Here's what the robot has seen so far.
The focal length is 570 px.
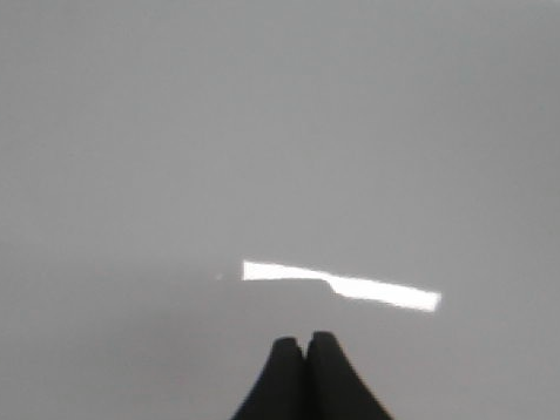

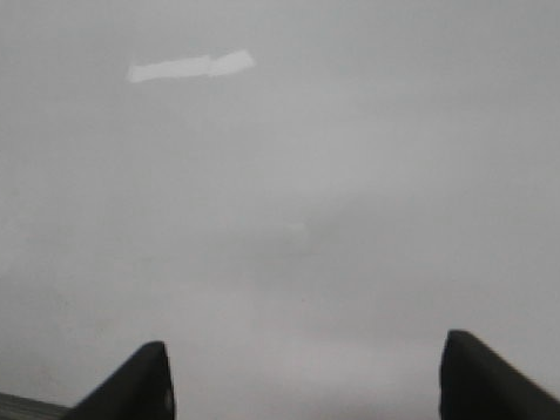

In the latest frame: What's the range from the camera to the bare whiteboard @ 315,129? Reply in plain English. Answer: Depth: 20.0 cm.
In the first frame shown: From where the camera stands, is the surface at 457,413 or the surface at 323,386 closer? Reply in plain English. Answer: The surface at 323,386 is closest.
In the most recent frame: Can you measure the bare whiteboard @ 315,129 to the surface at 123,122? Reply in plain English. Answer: Straight line: 8.1 cm.
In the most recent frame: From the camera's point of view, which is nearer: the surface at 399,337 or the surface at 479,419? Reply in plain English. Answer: The surface at 479,419 is in front.
